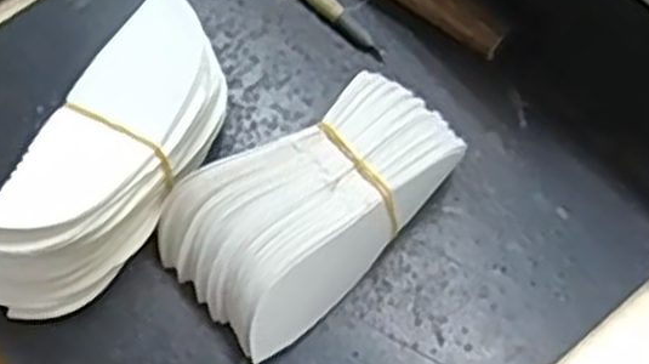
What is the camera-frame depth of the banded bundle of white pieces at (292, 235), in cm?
42.2
